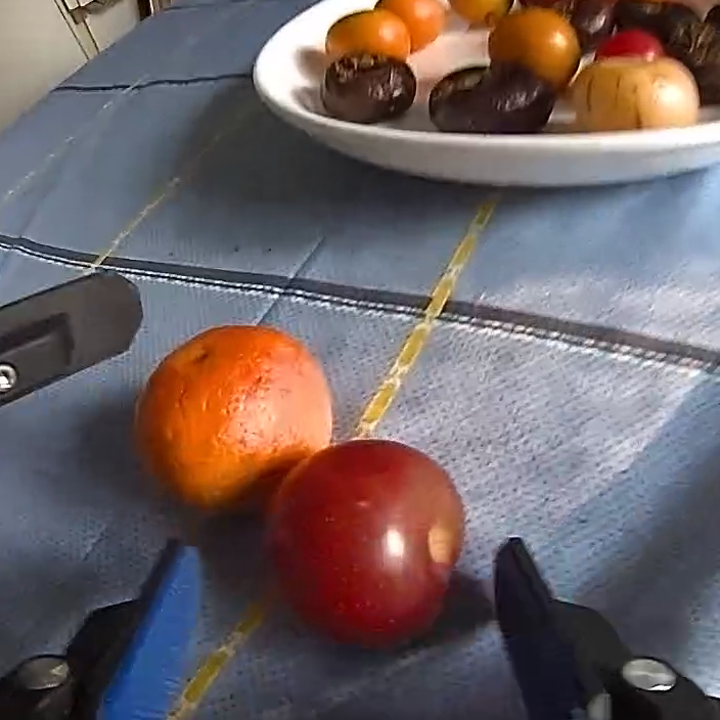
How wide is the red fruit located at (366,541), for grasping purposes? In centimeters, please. 3.8
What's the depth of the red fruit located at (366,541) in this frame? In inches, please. 4.3
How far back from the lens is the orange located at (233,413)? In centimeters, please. 13.1
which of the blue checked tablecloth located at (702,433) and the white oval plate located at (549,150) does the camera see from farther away white oval plate
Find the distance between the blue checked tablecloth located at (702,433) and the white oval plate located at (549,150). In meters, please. 0.084
